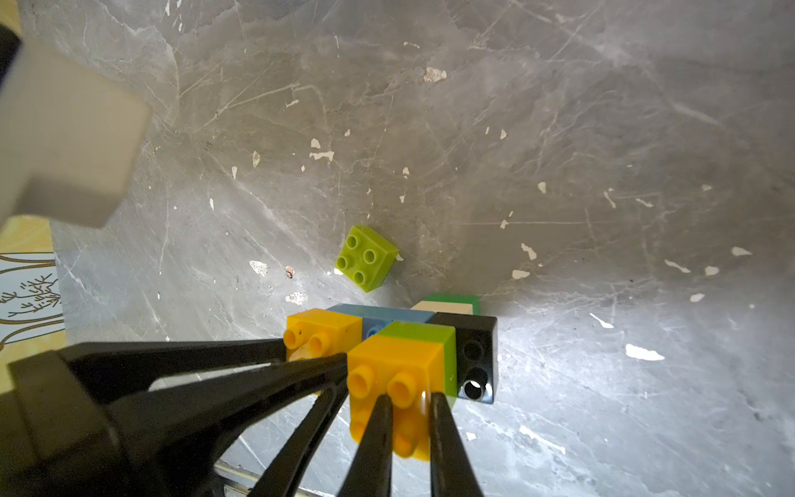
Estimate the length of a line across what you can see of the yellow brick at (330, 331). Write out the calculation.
Actual size ≈ 3.9 cm
Edge pixels: (283, 336), (361, 328)
Apparent size = √((361 - 283)² + (336 - 328)²) = 78 px
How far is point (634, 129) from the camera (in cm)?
13.4
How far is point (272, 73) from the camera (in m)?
0.21
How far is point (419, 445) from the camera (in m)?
0.09
